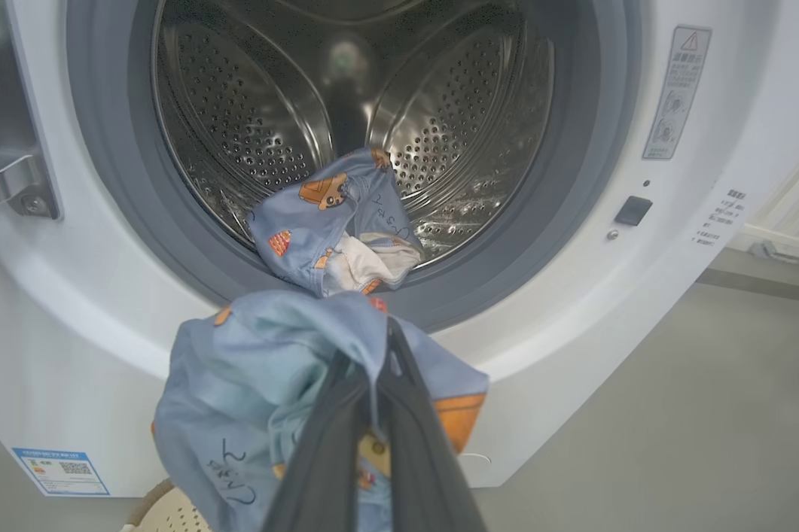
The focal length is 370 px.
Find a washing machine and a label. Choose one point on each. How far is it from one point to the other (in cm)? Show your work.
Washing machine: pixel (592, 125), depth: about 23.7 cm
Label: pixel (689, 42), depth: about 20.9 cm
Difference across the image: about 6.1 cm
Depth difference = 23.7 - 20.9 = 2.8 cm
Total distance = sqrt(difference across the image^2 + depth difference^2) = sqrt(6.1^2 + 2.8^2) = 6.7 cm
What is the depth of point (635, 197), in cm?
27.6
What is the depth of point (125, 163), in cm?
20.5
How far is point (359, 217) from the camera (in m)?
0.40
